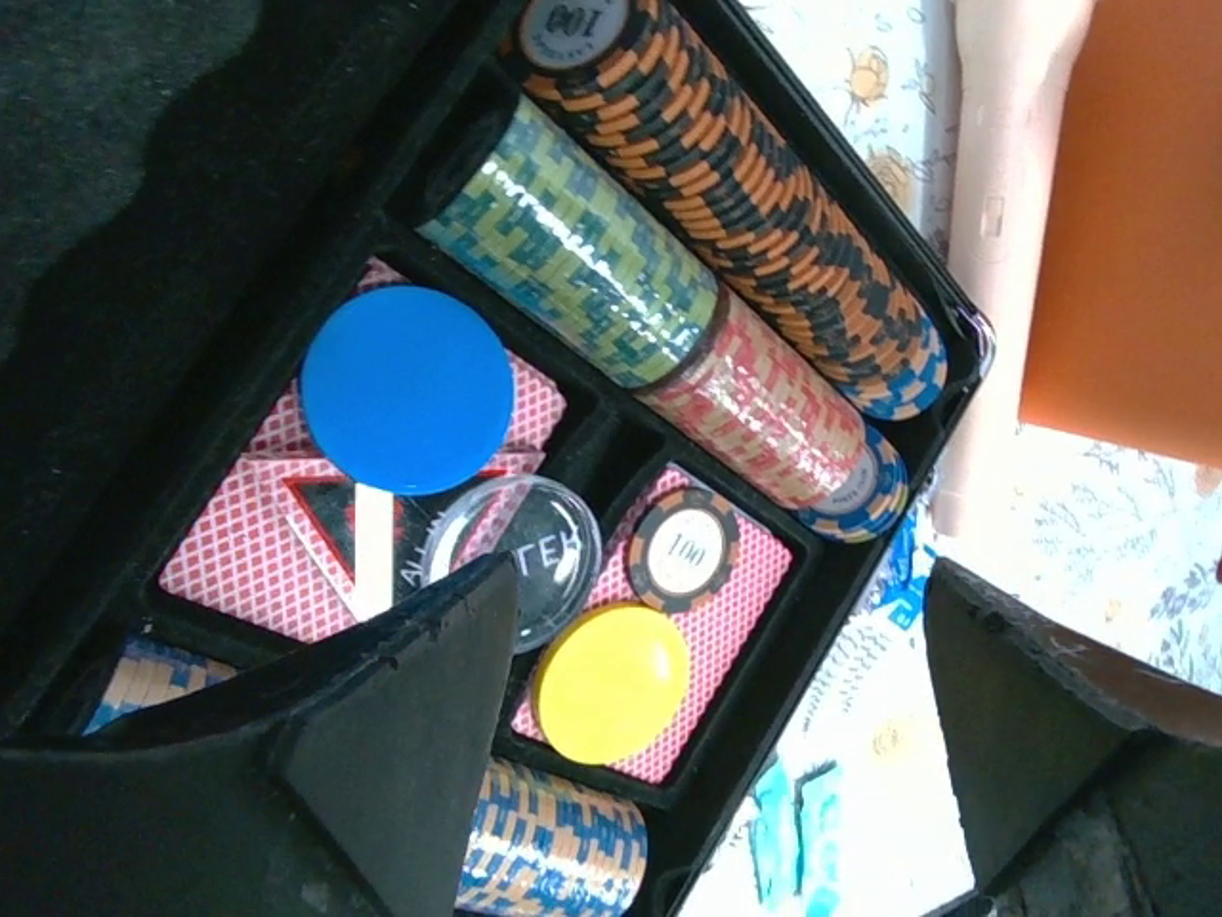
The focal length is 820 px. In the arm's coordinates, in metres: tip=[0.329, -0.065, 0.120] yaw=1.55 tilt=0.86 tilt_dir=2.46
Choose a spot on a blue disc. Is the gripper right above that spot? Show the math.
Blue disc: pixel (403, 373)
Spot straight below the gripper: (524, 474)
Error right in the picture ≈ -0.030 m
Error up in the picture ≈ 0.028 m
Picture right, in the arm's axes = (cos(yaw), sin(yaw)) = (cos(1.55), sin(1.55)) = (0.021, 1.000)
Picture up, in the arm's axes = (-sin(yaw), cos(yaw)) = (-1.000, 0.021)
Move = error right × picture right + error up × picture up = -0.030 × (0.021, 1.000) + 0.028 × (-1.000, 0.021) = (-0.029, -0.029) m
New position = tip + move = (0.329, -0.065) + (-0.029, -0.029) = (0.300, -0.094) m
Distance to move = √((-0.029)² + (-0.029)²) = 0.041 m
Lined up (within 0.02 m)? 0.041 ≥ 0.02, so no
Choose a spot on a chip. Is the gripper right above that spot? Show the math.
Chip: pixel (684, 539)
Spot straight below the gripper: (524, 474)
Error right in the picture ≈ 0.050 m
Error up in the picture ≈ -0.027 m
Picture right, in the arm's axes = (cos(yaw), sin(yaw)) = (cos(1.55), sin(1.55)) = (0.021, 1.000)
Picture up, in the arm's axes = (-sin(yaw), cos(yaw)) = (-1.000, 0.021)
Move = error right × picture right + error up × picture up = 0.050 × (0.021, 1.000) + (-0.027) × (-1.000, 0.021) = (0.028, 0.049) m
New position = tip + move = (0.329, -0.065) + (0.028, 0.049) = (0.357, -0.016) m
Distance to move = √(0.028² + 0.049²) = 0.056 m
Lined up (within 0.02 m)? 0.056 ≥ 0.02, so no
